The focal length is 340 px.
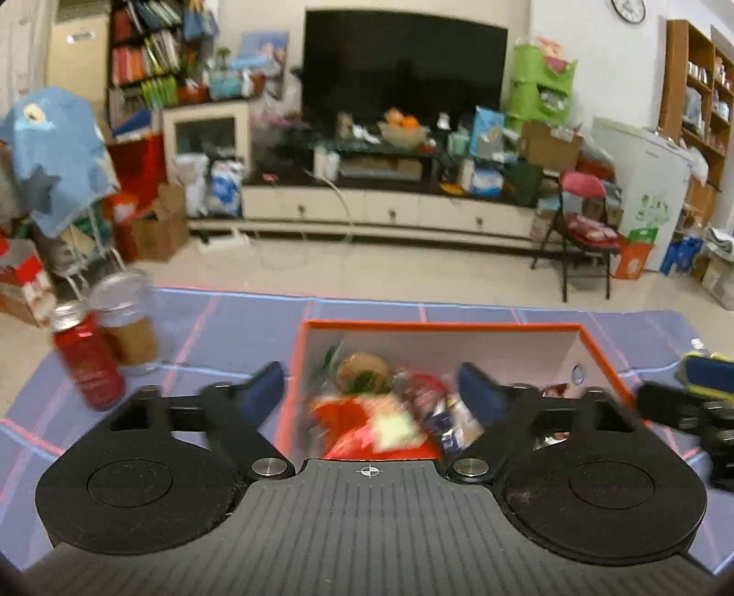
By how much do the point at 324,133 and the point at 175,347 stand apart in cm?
135.1

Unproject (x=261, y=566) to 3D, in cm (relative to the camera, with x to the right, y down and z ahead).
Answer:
(-1.7, 4.3, 3.7)

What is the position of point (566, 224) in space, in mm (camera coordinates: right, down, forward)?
(809, -261, 1262)

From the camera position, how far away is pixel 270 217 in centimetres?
148.1

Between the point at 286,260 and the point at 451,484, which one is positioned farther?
the point at 286,260

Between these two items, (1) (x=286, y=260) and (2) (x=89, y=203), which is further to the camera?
(1) (x=286, y=260)

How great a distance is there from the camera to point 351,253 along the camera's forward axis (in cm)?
147.6

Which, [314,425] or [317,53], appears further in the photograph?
[317,53]

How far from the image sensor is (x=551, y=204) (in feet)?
4.74

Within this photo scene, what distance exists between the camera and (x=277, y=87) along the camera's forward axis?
157.5cm

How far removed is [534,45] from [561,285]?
4.206 ft

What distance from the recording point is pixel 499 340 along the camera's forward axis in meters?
0.31

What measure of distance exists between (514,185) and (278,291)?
110.8cm

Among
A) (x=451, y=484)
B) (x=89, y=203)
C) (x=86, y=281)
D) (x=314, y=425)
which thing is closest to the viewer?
(x=451, y=484)

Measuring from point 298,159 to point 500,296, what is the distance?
1.12 metres

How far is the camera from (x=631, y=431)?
64 millimetres

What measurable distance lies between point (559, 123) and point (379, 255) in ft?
4.11

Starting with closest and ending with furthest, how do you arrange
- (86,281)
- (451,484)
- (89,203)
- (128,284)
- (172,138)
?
(451,484) < (128,284) < (89,203) < (86,281) < (172,138)

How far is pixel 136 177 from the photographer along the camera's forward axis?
4.413 feet

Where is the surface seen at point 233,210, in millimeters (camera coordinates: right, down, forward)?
(-657, -358, 1476)

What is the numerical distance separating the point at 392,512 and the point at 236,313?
0.45 m

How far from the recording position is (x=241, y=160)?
1457 millimetres

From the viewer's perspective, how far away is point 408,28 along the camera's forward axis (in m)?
1.28
